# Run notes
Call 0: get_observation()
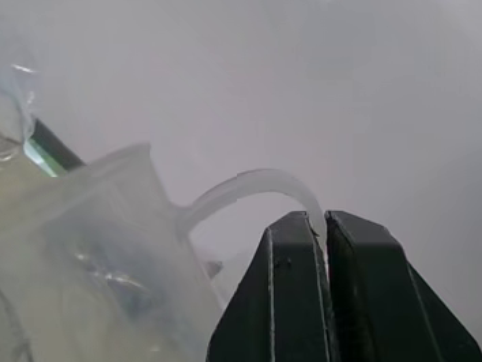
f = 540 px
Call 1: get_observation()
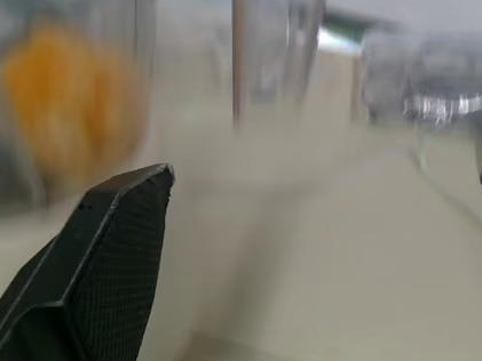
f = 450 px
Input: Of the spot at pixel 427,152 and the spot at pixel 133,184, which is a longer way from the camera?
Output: spot at pixel 427,152
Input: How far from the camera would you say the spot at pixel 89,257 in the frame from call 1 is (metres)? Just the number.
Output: 0.064
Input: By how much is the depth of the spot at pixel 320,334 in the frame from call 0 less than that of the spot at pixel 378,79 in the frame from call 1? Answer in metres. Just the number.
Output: 0.389
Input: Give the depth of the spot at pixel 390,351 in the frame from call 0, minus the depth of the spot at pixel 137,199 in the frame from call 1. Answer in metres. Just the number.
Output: -0.021
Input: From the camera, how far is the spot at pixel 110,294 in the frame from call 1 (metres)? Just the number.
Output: 0.070
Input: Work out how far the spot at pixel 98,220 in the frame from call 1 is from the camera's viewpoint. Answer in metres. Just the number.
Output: 0.070
